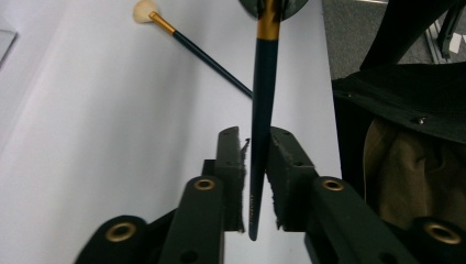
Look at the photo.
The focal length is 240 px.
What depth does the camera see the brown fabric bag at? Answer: About 9.8 in.
